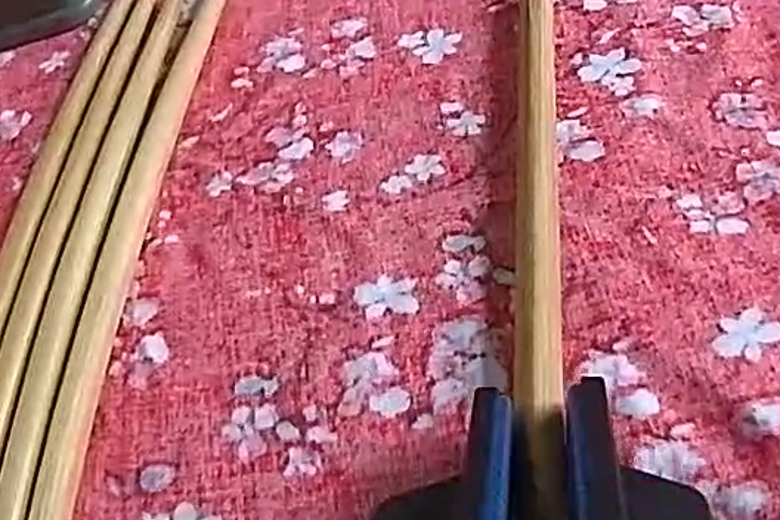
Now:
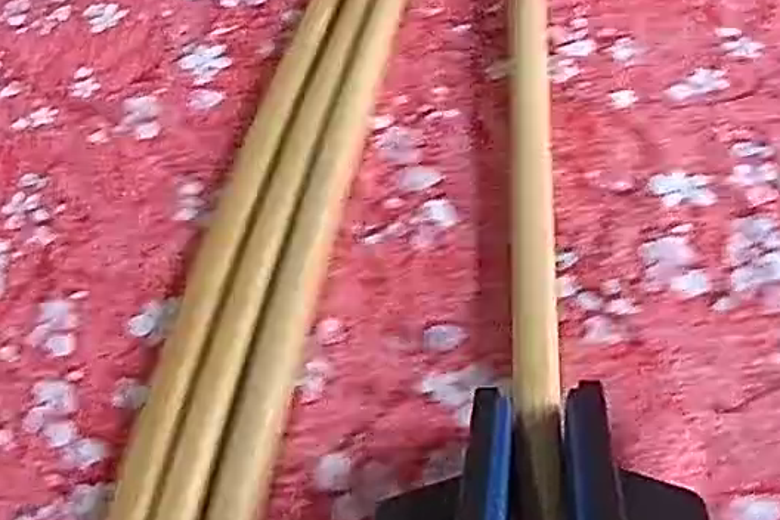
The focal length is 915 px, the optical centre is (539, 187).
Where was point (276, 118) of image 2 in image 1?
[14, 263]
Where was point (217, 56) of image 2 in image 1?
out of view
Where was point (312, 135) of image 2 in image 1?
[44, 279]
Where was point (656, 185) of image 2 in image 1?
[361, 295]
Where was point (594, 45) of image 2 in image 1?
[312, 143]
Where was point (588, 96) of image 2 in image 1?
[301, 203]
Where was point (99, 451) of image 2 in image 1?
out of view
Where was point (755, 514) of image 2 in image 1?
out of view
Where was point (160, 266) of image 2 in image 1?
out of view
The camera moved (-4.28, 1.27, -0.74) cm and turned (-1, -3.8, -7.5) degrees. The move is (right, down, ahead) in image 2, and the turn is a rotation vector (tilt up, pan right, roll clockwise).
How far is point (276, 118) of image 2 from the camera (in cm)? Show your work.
Same point in image 1: (14, 263)
Lens distortion: too large to triangulate
Depth by eye ≈ 17.4 cm
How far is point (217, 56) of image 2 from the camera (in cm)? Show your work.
Same point in image 1: out of view, so can't triangulate
Depth by eye ≈ 19.4 cm
